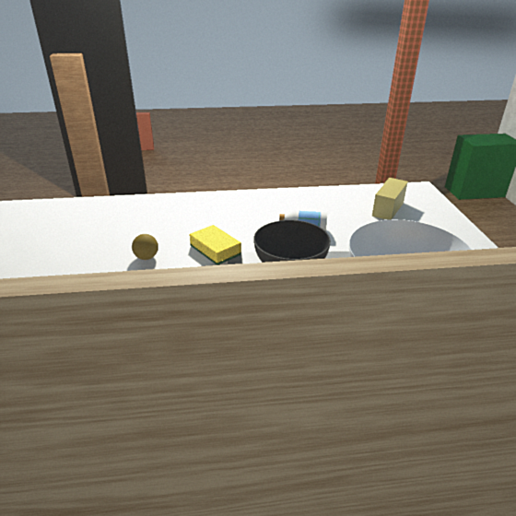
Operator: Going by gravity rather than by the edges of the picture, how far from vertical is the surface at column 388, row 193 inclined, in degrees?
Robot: 88 deg
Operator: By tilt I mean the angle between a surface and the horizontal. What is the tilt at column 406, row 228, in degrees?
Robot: 75 deg
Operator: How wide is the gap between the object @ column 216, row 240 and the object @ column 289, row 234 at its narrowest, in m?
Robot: 0.044 meters
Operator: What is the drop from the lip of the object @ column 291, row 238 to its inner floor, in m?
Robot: 0.067 meters
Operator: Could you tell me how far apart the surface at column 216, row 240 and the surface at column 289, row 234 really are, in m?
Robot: 0.159 meters
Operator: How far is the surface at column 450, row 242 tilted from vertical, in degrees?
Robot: 16 deg
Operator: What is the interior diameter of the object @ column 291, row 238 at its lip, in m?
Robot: 0.150 meters
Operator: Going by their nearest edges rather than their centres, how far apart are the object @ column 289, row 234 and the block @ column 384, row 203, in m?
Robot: 0.244 meters
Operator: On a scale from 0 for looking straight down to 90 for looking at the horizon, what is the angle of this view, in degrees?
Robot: 56 deg
